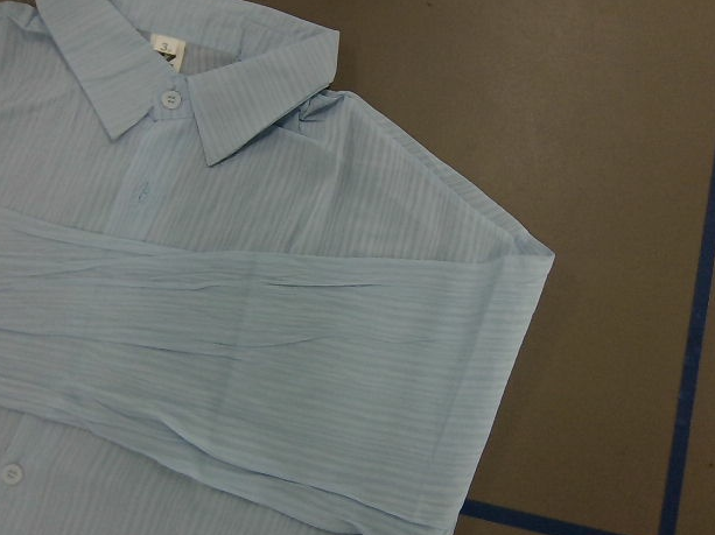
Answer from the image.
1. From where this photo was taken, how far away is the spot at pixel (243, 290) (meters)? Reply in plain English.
It's about 0.34m away.
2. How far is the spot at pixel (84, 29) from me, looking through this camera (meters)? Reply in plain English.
The camera is 0.37m from the spot at pixel (84, 29).
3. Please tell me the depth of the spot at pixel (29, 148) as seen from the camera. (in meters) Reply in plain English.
The camera is 0.36m from the spot at pixel (29, 148).
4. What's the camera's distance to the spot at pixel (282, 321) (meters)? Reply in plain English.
0.34m, roughly.
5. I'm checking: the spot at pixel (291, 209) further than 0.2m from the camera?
yep
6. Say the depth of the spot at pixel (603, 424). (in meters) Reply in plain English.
Around 0.33m.
